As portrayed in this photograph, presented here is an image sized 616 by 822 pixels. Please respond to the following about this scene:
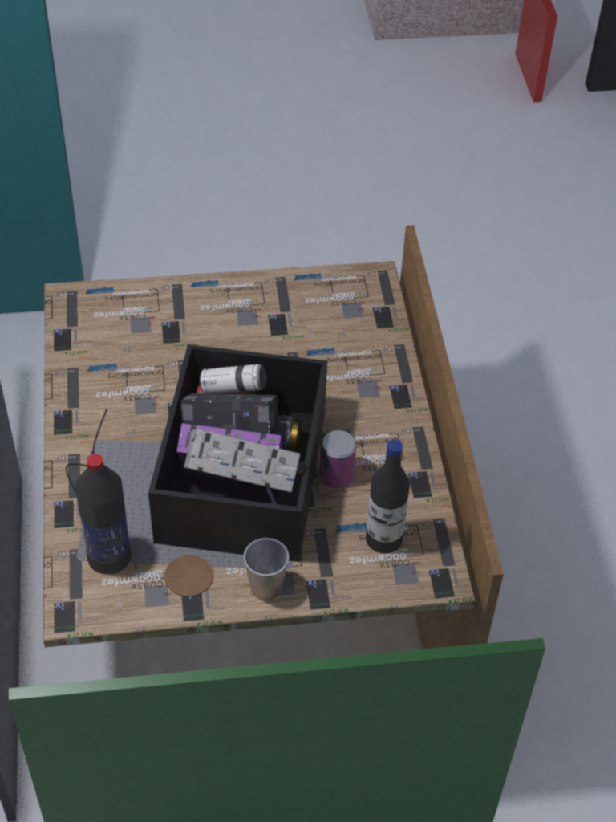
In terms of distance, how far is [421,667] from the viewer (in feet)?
7.301

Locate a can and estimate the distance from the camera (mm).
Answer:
(233, 379), 2841 mm

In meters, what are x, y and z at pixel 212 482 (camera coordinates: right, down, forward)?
(-0.200, 0.151, 2.866)

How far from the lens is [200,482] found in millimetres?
2865

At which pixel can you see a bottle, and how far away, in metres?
(388, 502), 2.633 metres

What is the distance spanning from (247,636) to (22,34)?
5.405 feet

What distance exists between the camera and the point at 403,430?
2976 millimetres

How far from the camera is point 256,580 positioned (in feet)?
8.597

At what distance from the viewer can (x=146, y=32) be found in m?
5.232

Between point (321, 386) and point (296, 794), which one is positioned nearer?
point (296, 794)

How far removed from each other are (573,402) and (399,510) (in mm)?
1536

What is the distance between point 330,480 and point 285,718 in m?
0.666

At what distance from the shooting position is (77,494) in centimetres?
255.0

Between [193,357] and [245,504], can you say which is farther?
[193,357]

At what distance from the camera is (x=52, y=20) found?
526.8 cm

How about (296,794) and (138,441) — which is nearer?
(296,794)

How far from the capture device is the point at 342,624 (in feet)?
11.598

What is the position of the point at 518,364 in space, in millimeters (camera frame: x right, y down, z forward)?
(641, -140, 4148)

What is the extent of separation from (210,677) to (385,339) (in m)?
1.187
